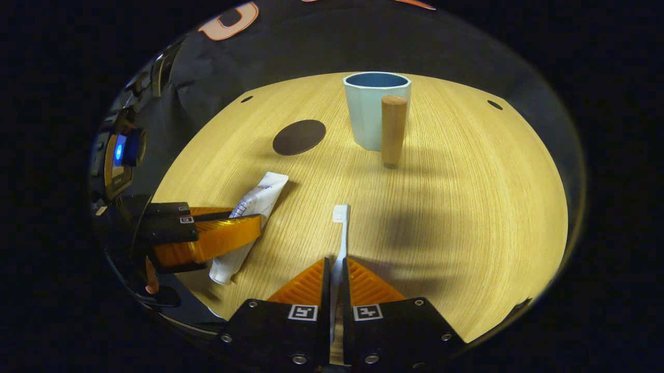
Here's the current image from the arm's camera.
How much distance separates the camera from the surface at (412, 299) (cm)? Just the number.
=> 7.1
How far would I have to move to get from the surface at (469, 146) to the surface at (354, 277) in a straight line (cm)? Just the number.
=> 27.4
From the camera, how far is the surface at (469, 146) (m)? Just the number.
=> 0.191
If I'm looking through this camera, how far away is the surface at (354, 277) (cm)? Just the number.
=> 11.3
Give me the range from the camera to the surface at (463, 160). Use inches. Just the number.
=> 7.2
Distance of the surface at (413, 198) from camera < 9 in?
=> Yes
